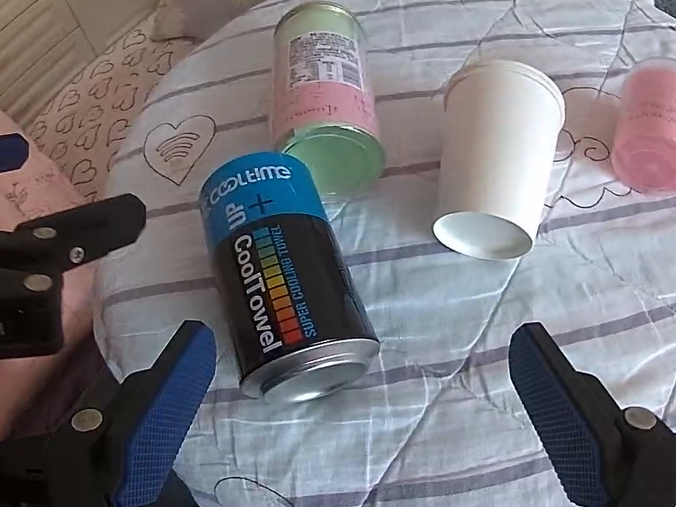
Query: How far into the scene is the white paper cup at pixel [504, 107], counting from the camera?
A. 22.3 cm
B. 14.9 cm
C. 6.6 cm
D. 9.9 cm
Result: A.
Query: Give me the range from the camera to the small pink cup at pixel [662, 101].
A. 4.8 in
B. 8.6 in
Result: B.
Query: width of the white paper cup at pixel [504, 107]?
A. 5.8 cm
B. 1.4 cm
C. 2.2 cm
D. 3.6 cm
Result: A.
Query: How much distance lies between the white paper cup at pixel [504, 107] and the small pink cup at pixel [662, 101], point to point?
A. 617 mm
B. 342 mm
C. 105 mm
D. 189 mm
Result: C.
